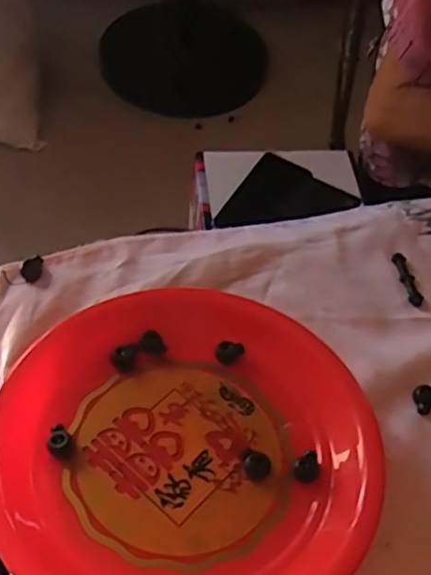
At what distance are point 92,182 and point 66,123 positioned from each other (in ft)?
0.458

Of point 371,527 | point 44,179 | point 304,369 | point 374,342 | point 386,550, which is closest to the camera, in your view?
point 371,527

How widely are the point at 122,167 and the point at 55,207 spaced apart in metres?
0.176

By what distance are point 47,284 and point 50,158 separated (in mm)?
886

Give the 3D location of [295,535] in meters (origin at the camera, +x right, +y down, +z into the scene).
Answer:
(0.052, 0.159, 0.379)

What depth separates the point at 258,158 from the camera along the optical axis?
32.37 inches

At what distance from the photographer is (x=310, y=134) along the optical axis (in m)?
1.334

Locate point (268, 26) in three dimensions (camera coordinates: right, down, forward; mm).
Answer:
(129, -641, 1575)

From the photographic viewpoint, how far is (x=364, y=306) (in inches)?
20.75

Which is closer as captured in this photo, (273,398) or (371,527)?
(371,527)

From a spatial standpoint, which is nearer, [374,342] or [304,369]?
[304,369]

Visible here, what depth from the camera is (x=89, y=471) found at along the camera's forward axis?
1.305ft

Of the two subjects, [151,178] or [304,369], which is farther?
[151,178]

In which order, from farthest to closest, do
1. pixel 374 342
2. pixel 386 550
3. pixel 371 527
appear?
pixel 374 342
pixel 386 550
pixel 371 527

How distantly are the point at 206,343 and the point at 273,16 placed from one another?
4.287ft

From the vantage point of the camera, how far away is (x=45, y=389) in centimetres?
42.8

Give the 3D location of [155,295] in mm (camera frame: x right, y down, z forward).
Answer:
(-48, 6, 479)

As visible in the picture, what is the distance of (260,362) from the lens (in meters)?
0.461

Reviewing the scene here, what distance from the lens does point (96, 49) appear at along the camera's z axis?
4.510 ft

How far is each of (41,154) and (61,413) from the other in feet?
3.282

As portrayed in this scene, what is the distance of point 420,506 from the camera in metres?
0.422

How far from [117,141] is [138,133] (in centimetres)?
4.8

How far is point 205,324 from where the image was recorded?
470 mm
